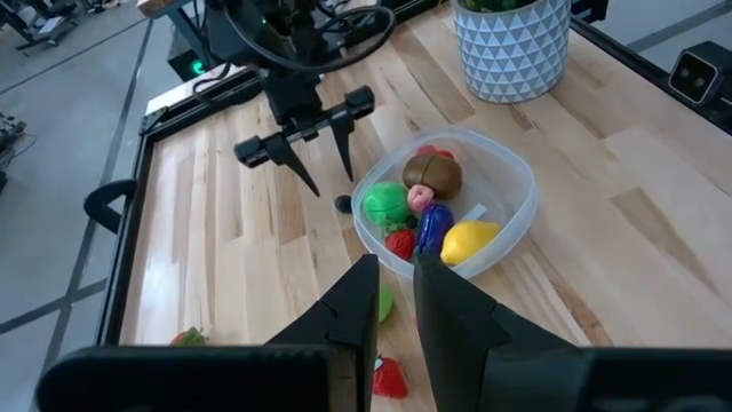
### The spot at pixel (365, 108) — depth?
44.8 cm.

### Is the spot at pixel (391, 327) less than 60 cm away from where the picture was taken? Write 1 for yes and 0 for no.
1

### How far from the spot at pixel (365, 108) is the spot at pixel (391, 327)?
25.5 cm.

